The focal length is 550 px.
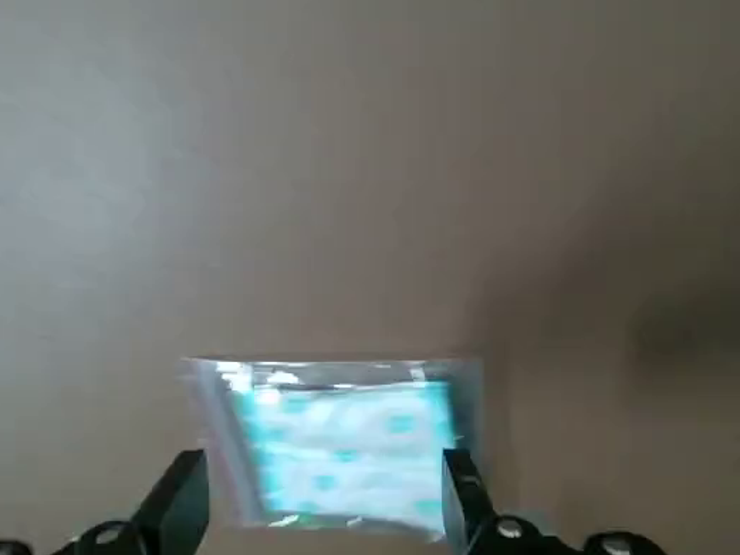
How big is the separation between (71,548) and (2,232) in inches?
7.14

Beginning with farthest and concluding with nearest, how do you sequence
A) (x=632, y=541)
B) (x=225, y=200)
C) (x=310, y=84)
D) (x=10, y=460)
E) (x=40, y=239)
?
1. (x=10, y=460)
2. (x=40, y=239)
3. (x=225, y=200)
4. (x=310, y=84)
5. (x=632, y=541)

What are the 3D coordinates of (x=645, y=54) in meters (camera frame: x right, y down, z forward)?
(0.077, -0.062, 0.153)

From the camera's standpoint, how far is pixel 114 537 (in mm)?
101

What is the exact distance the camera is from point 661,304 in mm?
177

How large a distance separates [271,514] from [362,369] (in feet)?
0.309

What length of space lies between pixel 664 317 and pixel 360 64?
126mm

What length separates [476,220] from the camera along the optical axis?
0.181 m

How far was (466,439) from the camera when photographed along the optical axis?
21.2 centimetres

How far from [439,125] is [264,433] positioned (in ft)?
0.482

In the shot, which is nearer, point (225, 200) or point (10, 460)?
point (225, 200)

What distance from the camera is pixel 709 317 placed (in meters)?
0.175

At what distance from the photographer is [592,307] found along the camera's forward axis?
182 millimetres

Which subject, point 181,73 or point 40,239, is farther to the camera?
point 40,239

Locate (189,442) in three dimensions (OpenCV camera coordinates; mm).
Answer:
(-83, 75, 249)

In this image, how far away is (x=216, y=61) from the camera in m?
0.183

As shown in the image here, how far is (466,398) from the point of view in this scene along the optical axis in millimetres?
206

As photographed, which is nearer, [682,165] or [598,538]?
[598,538]

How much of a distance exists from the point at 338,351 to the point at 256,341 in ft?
0.113

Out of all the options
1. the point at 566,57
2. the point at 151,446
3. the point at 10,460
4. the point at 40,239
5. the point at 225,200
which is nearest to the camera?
the point at 566,57

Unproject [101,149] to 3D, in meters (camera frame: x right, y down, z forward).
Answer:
(-0.102, -0.049, 0.205)

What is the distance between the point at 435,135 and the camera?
175mm

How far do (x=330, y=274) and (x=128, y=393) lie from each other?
11.9cm
